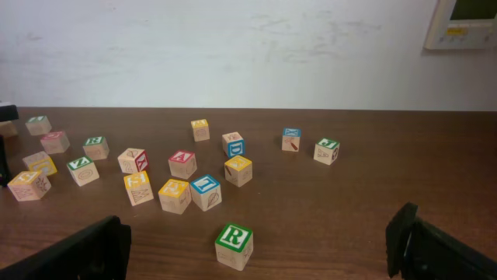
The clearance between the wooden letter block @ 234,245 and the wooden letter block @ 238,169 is 9.9 cm.
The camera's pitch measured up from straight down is 60°.
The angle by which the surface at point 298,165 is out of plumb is 90°.
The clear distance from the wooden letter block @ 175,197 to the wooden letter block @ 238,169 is 6.2 cm.
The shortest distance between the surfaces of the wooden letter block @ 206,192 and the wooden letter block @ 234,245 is 6.3 cm.
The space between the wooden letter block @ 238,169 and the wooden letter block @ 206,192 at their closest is 3.3 cm.
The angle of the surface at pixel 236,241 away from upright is 88°.
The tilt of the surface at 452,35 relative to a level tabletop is 87°.
